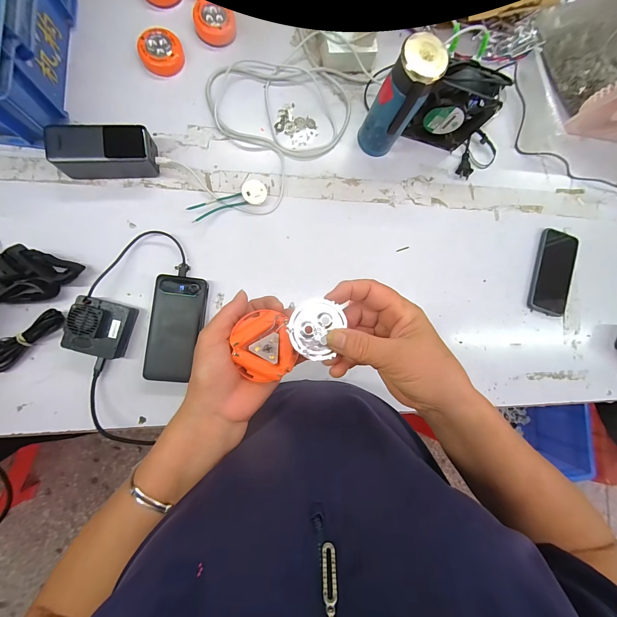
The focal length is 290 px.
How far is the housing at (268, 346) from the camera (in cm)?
25.8
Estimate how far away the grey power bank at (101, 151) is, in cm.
42.0
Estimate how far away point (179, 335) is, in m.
0.419
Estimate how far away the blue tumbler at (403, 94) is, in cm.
43.5
